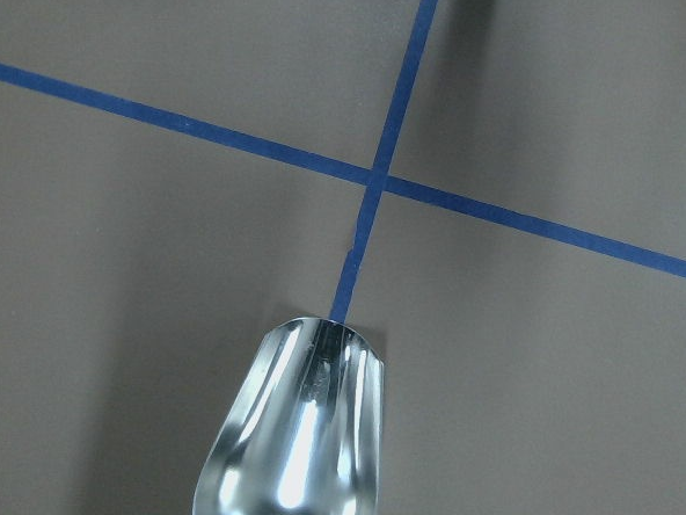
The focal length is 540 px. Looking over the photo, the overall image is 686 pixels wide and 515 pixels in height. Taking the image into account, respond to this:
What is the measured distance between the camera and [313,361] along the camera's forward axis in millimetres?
304

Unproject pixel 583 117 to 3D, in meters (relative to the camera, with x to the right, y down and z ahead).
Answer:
(0.145, -0.084, 0.321)

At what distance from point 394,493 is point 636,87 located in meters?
0.286

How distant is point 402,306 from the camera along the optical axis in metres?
0.322

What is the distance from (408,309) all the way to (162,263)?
149 mm

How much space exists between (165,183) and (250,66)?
0.086m

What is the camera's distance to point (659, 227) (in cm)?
32.3

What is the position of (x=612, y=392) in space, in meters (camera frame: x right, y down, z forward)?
(0.163, 0.082, 0.324)

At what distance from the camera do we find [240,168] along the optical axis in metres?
0.320

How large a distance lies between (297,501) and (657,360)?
22.9 cm

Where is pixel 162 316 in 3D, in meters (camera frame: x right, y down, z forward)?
(-0.107, 0.035, 0.320)

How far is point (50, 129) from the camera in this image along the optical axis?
1.043 ft

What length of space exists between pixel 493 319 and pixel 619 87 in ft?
0.523

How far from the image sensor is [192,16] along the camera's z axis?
0.318 m

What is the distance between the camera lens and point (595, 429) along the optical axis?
0.325m

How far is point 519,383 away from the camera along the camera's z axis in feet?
1.062

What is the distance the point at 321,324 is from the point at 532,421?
141mm

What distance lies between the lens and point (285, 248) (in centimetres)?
32.1
